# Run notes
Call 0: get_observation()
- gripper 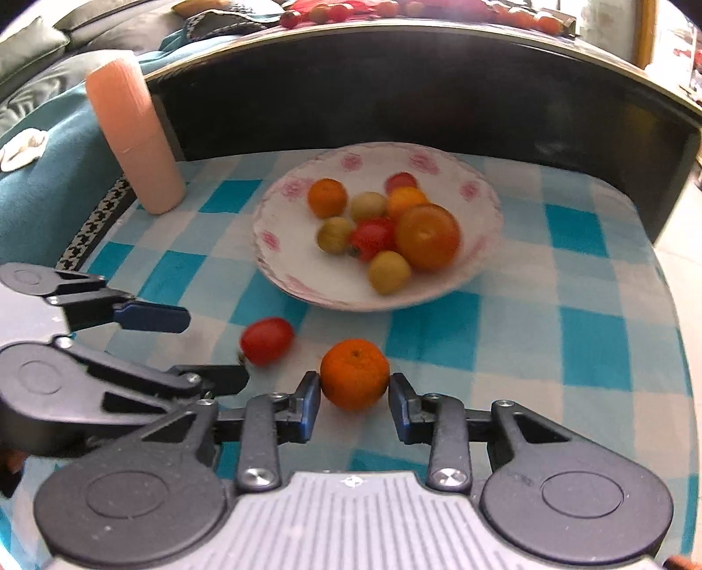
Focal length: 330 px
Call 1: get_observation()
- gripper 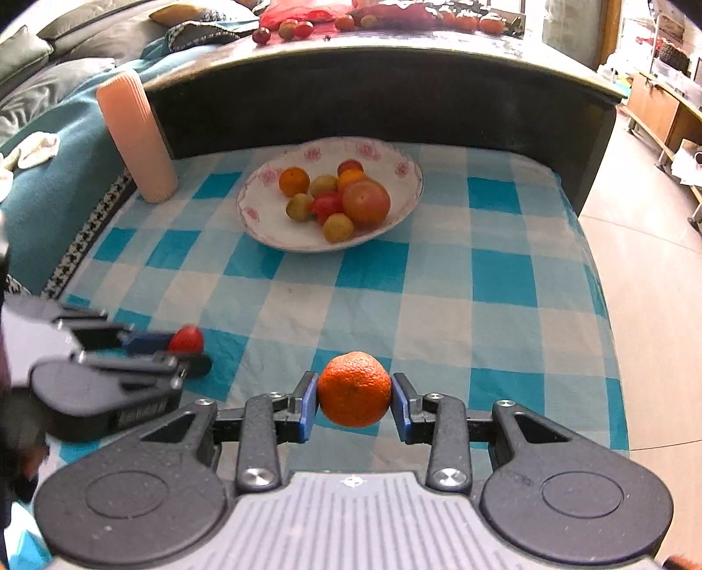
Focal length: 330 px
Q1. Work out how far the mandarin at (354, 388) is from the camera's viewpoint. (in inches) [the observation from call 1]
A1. 4.8

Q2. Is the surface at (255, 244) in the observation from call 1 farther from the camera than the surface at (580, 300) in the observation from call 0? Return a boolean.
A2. true

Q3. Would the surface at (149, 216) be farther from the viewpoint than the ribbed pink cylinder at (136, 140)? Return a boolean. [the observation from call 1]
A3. true

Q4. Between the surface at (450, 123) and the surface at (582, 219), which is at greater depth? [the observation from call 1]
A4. surface at (582, 219)

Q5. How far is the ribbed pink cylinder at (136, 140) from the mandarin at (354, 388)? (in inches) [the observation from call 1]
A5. 15.2

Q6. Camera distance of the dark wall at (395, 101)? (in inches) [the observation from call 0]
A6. 10.2

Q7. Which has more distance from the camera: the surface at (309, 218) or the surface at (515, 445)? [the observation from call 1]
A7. surface at (309, 218)

